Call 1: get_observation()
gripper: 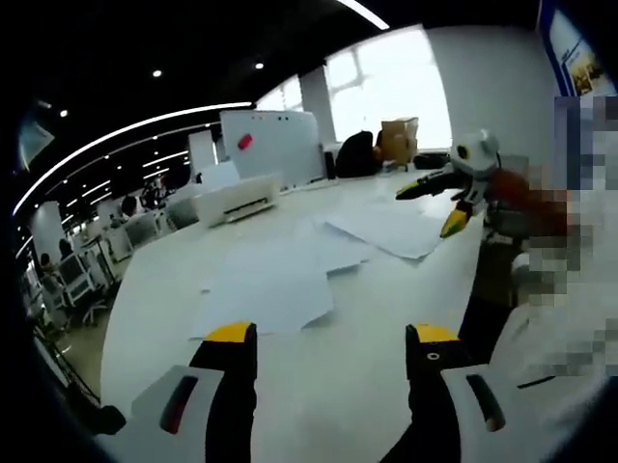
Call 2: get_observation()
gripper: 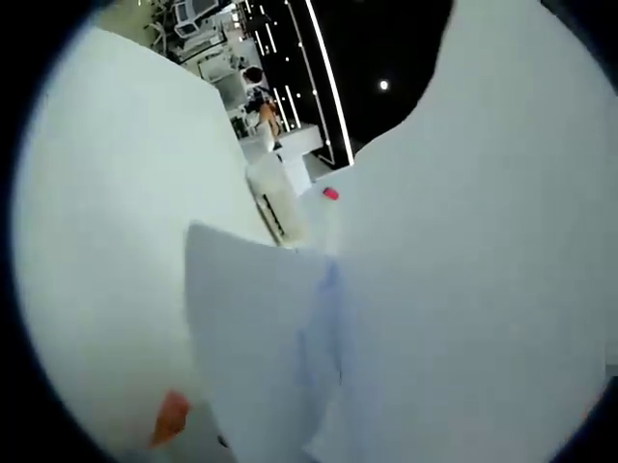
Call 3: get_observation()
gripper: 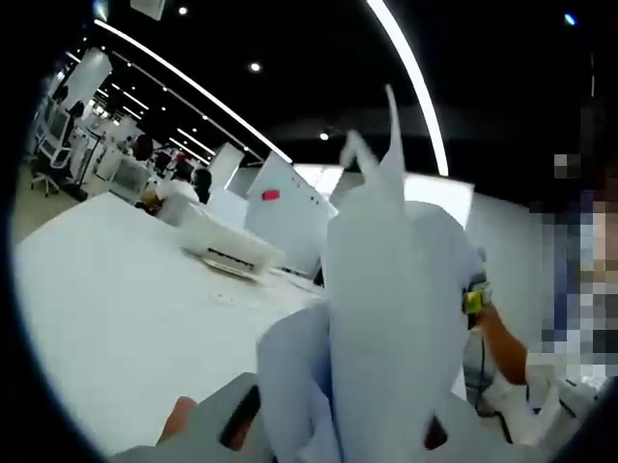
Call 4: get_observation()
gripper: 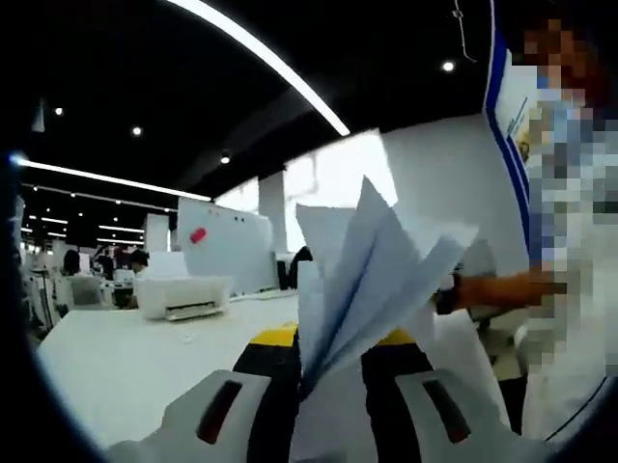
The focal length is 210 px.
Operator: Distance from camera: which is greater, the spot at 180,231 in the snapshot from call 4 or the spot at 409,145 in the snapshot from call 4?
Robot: the spot at 409,145 in the snapshot from call 4
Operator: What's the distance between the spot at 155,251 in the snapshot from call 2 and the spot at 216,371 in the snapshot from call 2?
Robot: approximately 10.0cm
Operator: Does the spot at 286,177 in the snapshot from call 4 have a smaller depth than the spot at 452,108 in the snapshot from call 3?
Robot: no
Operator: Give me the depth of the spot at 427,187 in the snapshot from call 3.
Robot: approximately 274.2cm
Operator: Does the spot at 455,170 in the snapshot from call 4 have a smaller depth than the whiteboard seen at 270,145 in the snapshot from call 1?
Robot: no
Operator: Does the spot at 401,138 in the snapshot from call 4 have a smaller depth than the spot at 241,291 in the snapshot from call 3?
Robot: no
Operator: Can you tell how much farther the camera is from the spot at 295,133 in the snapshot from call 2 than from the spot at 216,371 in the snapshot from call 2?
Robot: approximately 536.1cm
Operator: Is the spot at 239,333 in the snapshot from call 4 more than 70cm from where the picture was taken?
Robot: no
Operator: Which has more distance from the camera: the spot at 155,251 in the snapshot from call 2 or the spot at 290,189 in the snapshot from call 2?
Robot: the spot at 290,189 in the snapshot from call 2
